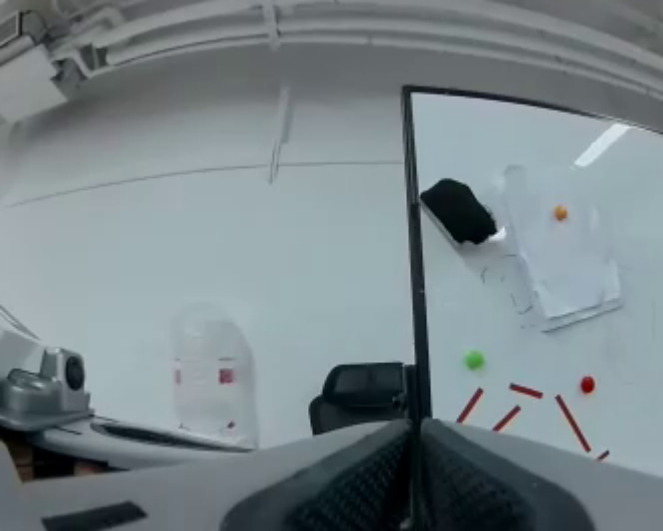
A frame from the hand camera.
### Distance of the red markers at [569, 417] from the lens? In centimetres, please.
~36.8 centimetres

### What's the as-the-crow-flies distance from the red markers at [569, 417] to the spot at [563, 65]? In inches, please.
~79.7 inches

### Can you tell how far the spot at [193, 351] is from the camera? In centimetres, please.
~118.2 centimetres

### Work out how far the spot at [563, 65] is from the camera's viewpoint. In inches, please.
~50.6 inches

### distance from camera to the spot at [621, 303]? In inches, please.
~15.9 inches

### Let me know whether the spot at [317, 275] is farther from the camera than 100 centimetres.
Yep

